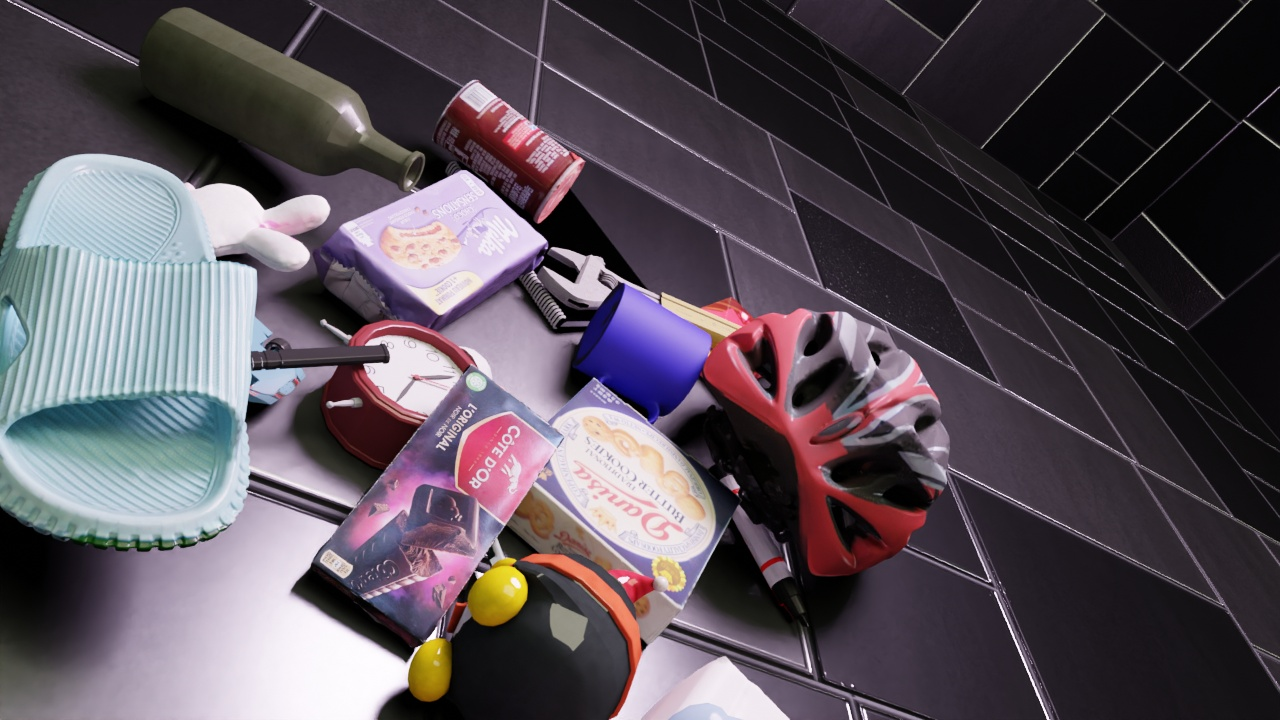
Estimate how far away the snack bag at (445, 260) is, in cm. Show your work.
Edge pixels: (350, 308), (507, 204)
Actual size ≈ 14.4 cm
Size in the image = √((507 − 350)² + (308 − 204)²) = 188 px
Focal length ≈ 920 px
Distance from the camera = focal length × actual size ÷ size in the image = 920 × 14.4 ÷ 188 = 70.5 cm
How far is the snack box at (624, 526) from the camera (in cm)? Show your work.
Edge pixels: (549, 422), (709, 558)
Actual size ≈ 14.4 cm
Size in the image = √((709 − 549)² + (558 − 422)²) = 210 px
Distance from the camera = focal length × actual size ÷ size in the image = 920 × 14.4 ÷ 210 = 63.1 cm
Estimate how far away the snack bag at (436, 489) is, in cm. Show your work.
Edge pixels: (524, 403), (364, 609)
Actual size ≈ 14.7 cm
Size in the image = √((524 − 364)² + (609 − 403)²) = 261 px
Distance from the camera = focal length × actual size ÷ size in the image = 920 × 14.7 ÷ 261 = 51.8 cm
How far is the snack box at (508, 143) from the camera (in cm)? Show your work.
Edge pixels: (448, 102), (564, 196)
Actual size ≈ 13.5 cm
Size in the image = √((564 − 448)² + (196 − 102)²) = 149 px
Distance from the camera = focal length × actual size ÷ size in the image = 920 × 13.5 ÷ 149 = 83.4 cm
